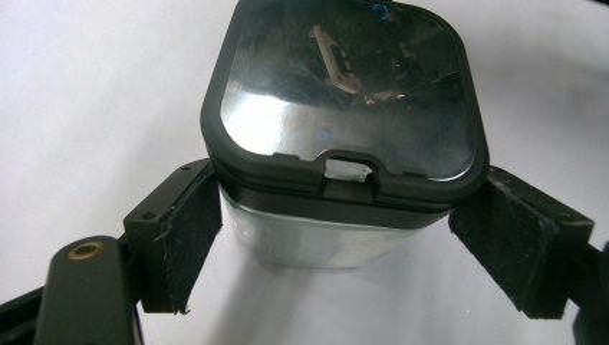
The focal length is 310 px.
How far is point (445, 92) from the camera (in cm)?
7.8
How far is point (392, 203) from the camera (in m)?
0.08
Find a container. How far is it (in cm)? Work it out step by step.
Pixel: (341, 122)
Edges: (203, 133), (483, 133)
Size in pixels = 483 − 203 = 280 px
Real size ≈ 6.5 cm
Distance from the camera = focal length × real size ÷ size in pixels = 310 × 6.5 ÷ 280 = 7.2 cm
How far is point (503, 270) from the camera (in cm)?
8.0
